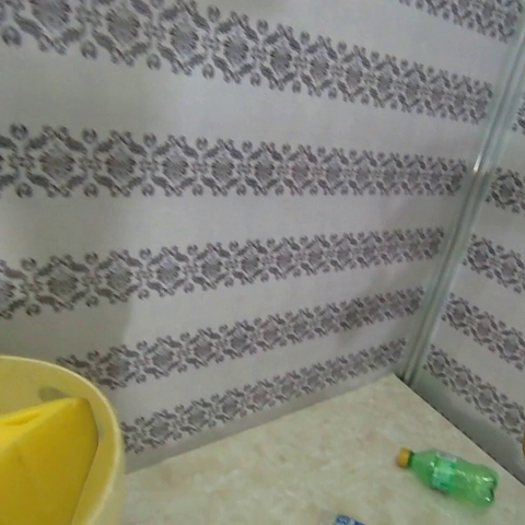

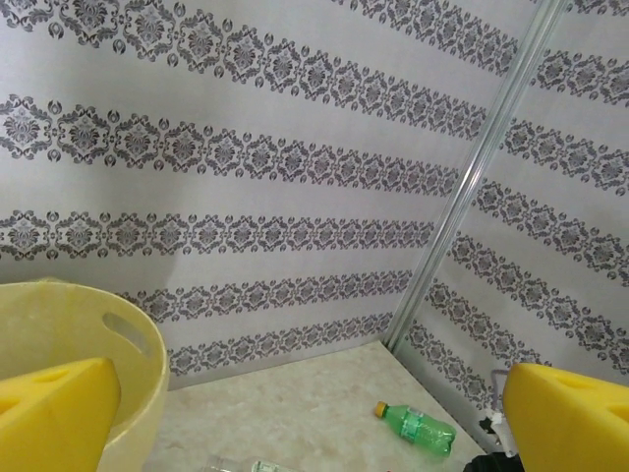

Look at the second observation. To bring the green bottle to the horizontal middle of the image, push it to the left.
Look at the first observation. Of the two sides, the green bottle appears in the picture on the right.
